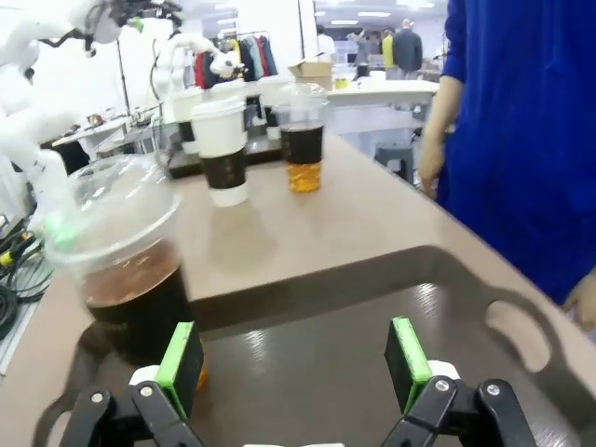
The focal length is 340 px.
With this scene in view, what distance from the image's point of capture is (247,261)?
410 mm

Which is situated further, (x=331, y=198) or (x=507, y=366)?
(x=331, y=198)

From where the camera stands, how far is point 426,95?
2018mm

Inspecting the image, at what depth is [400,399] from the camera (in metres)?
0.10

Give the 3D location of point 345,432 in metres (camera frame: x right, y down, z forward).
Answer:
(0.033, 0.141, 0.207)

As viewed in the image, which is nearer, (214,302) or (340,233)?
(214,302)

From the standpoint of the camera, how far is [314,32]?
463.7 centimetres

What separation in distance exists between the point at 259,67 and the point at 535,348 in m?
4.27

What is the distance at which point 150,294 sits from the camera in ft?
0.59

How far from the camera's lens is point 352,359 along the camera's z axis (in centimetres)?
26.5

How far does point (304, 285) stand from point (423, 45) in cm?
673.3

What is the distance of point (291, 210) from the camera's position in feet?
1.71

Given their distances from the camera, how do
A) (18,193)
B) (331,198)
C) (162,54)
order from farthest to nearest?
(18,193)
(162,54)
(331,198)

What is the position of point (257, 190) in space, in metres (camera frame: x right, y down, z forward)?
(-0.074, -0.074, 0.602)

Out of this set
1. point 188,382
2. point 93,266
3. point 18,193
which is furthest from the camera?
point 18,193

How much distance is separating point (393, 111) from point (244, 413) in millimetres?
5686

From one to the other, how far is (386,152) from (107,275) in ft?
7.94

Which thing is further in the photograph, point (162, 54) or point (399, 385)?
point (162, 54)

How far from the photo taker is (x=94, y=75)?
2.15m

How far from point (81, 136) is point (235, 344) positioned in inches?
94.32

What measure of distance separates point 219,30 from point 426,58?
3.87 meters

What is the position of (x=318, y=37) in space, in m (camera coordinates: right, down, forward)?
(0.307, -3.101, 4.799)

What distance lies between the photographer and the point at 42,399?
0.735ft
